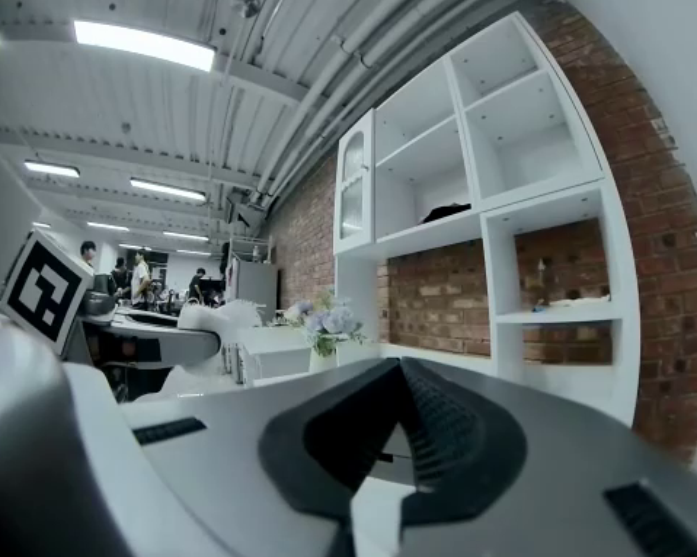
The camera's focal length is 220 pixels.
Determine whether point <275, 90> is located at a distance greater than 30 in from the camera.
yes
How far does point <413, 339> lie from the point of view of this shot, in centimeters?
98.4 cm
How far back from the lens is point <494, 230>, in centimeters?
44.1 cm
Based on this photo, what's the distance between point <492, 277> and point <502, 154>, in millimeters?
477 mm
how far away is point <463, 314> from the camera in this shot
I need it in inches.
30.1 in
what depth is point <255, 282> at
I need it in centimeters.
273.0 cm
